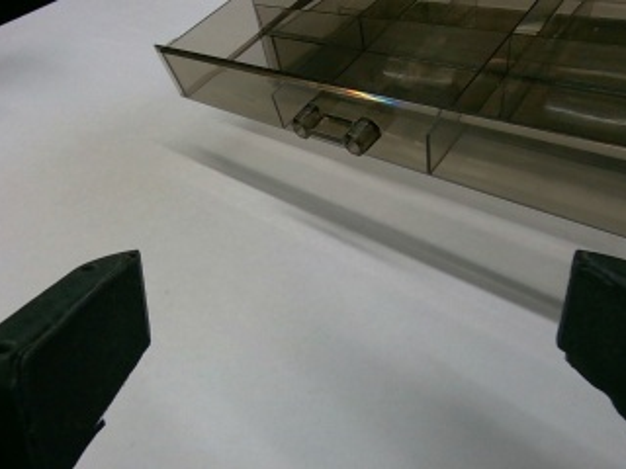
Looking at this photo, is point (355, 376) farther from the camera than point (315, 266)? No.
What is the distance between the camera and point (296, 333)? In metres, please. 0.158
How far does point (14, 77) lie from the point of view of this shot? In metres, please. 0.391
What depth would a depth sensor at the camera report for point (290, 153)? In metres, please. 0.233
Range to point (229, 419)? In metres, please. 0.141
